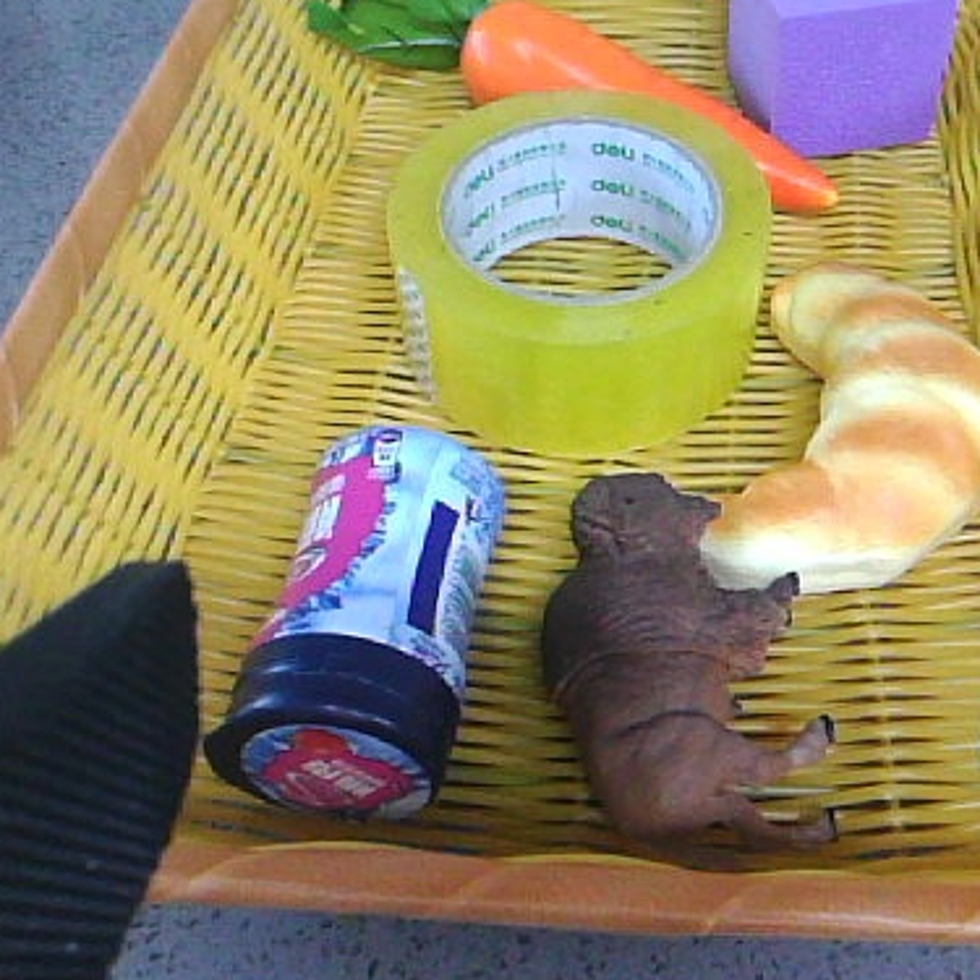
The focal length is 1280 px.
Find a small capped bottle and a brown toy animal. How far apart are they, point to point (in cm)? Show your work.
Small capped bottle: pixel (367, 618), depth ≈ 26.8 cm
Brown toy animal: pixel (675, 654), depth ≈ 28.9 cm
Difference in the image plane ≈ 6.6 cm
Depth difference = 28.9 - 26.8 = 2.1 cm
Total distance = sqrt(difference in the image plane^2 + depth difference^2) = sqrt(6.6^2 + 2.1^2) = 6.9 cm
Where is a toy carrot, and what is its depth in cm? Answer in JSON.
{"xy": [594, 74], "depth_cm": 43.5}
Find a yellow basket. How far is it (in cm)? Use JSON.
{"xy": [84, 249], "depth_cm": 32.3}
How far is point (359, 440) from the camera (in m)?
0.306
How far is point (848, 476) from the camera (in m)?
0.317
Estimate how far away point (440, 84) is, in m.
0.475
